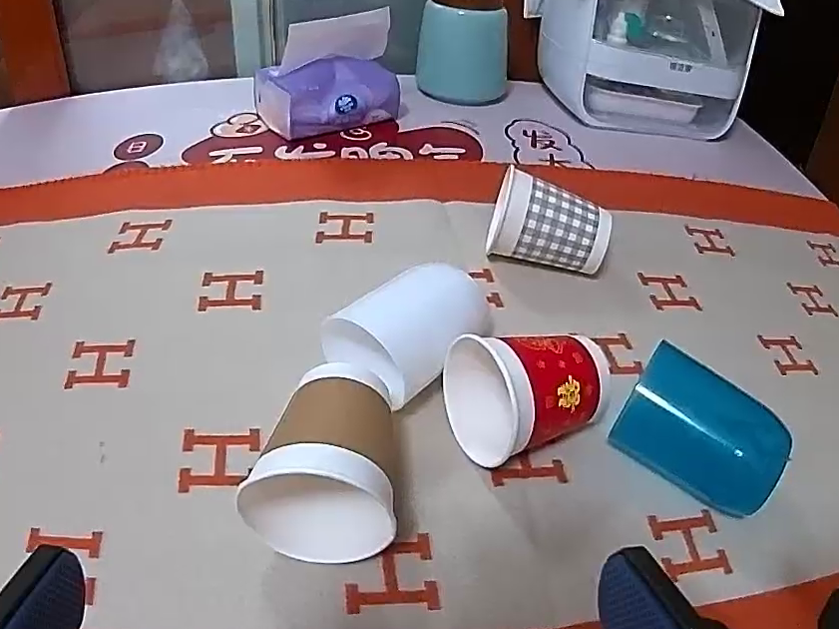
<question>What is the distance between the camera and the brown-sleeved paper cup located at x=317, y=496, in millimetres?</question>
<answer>Approx. 314 millimetres.</answer>
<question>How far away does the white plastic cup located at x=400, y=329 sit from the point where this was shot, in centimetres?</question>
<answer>Approx. 33.2 centimetres.</answer>
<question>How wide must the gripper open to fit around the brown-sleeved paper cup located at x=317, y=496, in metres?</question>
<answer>Approx. 0.065 metres.</answer>
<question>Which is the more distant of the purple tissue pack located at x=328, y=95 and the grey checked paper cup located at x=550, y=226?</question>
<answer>The purple tissue pack.</answer>
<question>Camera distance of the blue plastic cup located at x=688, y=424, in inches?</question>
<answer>Approx. 11.5 inches.</answer>
